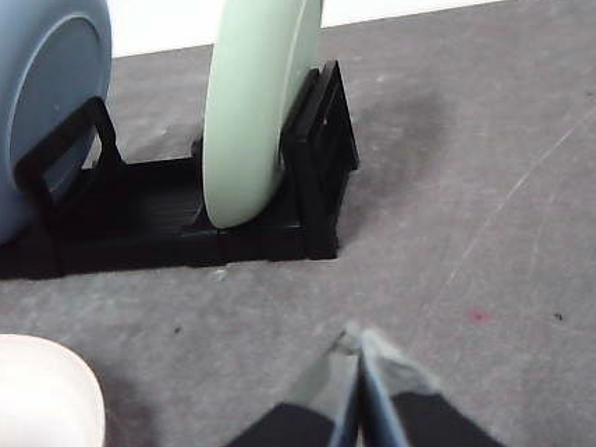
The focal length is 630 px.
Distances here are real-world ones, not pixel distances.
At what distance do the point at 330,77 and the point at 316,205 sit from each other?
92 mm

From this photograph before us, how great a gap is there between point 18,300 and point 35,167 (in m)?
0.08

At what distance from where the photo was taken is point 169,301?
14.49 inches

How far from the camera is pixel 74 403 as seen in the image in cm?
29.1

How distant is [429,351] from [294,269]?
0.11 metres

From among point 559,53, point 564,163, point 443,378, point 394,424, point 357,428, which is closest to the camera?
point 394,424

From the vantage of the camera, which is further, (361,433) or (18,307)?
(18,307)

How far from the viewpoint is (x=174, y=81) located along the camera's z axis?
702 millimetres

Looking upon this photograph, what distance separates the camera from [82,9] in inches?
15.77

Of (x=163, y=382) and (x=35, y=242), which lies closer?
(x=163, y=382)

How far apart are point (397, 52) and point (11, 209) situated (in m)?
0.39

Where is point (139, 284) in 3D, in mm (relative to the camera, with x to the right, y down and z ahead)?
(-94, 37, 389)

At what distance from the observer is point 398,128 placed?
484mm

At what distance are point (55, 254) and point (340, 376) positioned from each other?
1.120 ft

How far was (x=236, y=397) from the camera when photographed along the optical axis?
0.29m

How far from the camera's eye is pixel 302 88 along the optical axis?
0.37 m

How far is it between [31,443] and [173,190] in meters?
0.22

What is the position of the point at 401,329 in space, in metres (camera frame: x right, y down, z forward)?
(0.050, 0.052, 0.302)

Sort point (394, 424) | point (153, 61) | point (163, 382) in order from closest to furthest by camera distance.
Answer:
point (394, 424) < point (163, 382) < point (153, 61)

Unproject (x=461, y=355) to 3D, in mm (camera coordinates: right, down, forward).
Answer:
(74, 60, 278)

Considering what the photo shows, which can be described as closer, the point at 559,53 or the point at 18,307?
the point at 18,307

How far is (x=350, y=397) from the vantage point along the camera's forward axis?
10.5 cm

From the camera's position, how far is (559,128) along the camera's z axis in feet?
1.40
